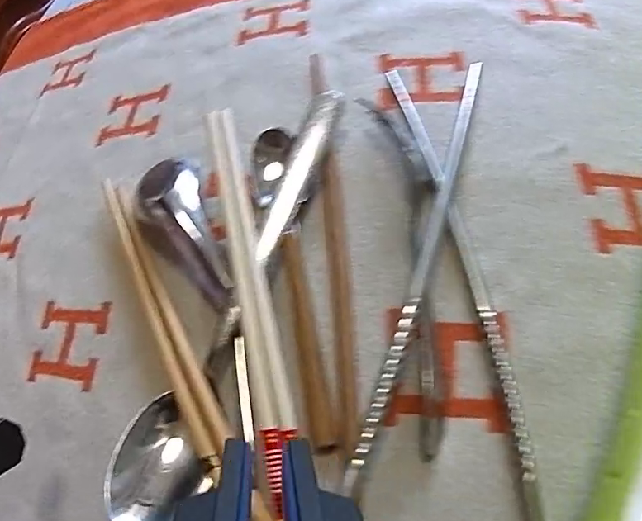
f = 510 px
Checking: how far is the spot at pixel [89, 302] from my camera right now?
Approx. 231 millimeters
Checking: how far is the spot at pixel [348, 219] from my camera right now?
Approx. 217 millimeters
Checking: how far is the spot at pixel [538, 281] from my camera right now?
Approx. 184 millimeters
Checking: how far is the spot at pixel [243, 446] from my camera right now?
Approx. 111 millimeters
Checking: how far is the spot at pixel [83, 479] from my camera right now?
Approx. 187 millimeters
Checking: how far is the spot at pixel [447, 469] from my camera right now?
Approx. 160 millimeters
